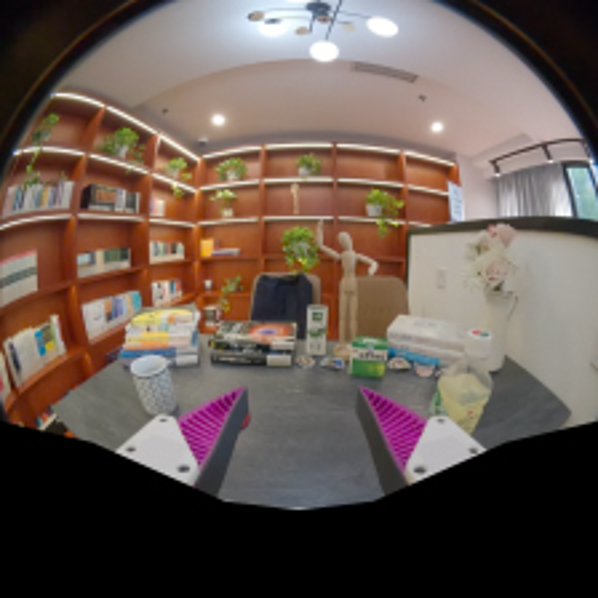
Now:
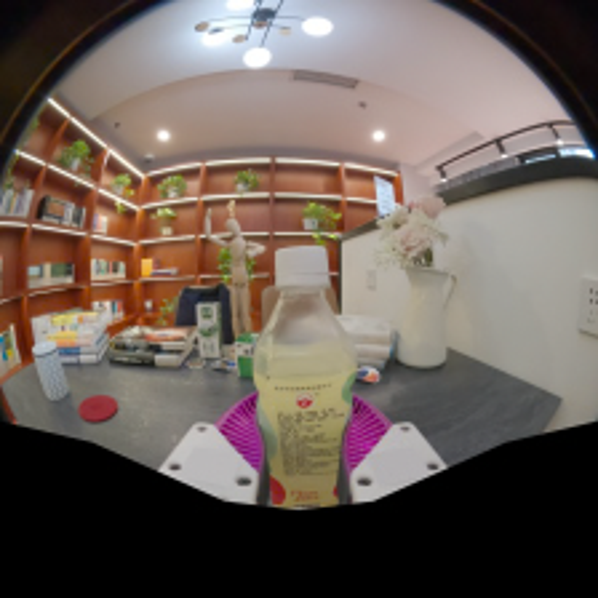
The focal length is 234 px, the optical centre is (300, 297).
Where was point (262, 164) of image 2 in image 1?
[324, 148]
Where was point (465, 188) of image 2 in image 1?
[531, 220]
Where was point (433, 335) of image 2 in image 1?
[498, 346]
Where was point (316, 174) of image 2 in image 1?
[377, 160]
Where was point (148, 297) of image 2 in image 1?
[207, 276]
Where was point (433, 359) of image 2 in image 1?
[495, 365]
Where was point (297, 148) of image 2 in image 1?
[358, 134]
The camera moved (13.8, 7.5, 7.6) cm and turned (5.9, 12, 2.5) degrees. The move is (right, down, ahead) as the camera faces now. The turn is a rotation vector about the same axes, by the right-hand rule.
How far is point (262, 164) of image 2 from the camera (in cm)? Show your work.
Match in image 1: (324, 148)
Lens distortion: too large to triangulate
Estimated depth ≈ 232.8 cm
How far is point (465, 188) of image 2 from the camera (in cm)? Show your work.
Match in image 1: (531, 220)
Lens distortion: too large to triangulate
Estimated depth ≈ 41.0 cm
